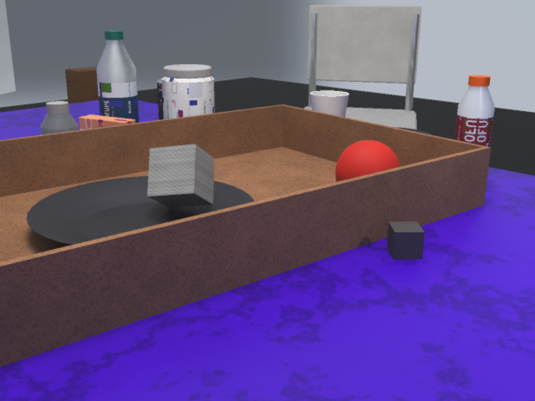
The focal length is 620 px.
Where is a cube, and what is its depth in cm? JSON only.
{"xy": [180, 175], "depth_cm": 69.2}
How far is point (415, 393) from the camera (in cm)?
41.3
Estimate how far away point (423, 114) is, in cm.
491.4
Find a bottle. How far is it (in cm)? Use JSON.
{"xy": [117, 79], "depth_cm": 99.3}
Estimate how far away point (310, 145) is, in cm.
101.7
